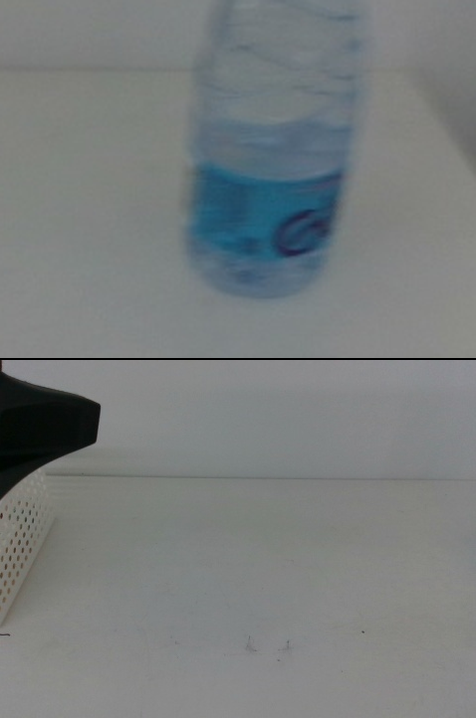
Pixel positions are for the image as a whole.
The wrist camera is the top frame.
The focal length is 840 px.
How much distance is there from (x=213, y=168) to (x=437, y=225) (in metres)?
0.15

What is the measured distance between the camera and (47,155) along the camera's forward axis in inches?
17.54

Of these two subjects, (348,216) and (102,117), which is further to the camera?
(102,117)

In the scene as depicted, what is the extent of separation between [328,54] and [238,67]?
0.03m

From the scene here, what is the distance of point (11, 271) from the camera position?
1.170 feet

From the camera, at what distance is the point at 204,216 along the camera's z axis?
0.34m

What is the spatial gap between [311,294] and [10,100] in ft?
0.77

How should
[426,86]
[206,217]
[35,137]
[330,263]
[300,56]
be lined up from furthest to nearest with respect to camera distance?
[426,86], [35,137], [330,263], [206,217], [300,56]

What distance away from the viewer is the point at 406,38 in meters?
0.56

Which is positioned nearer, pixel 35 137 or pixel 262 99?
pixel 262 99

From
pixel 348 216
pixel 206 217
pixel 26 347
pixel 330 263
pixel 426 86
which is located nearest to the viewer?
pixel 26 347

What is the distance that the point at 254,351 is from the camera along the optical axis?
1.081 ft

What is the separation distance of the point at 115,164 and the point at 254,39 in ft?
0.55

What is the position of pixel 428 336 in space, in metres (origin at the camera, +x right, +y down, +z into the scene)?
(0.078, 0.065, 0.349)

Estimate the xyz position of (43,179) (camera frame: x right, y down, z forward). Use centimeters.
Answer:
(-9.9, 0.0, 42.3)

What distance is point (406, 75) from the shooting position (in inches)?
22.53

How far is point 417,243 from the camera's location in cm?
40.4

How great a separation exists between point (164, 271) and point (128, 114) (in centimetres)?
15.3

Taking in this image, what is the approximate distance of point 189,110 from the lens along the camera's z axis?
0.50m

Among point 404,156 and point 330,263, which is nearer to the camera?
point 330,263

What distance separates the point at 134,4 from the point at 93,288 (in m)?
0.23

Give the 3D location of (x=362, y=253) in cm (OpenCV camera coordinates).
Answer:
(5.8, 3.5, 39.3)

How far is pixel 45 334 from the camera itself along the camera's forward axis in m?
0.33
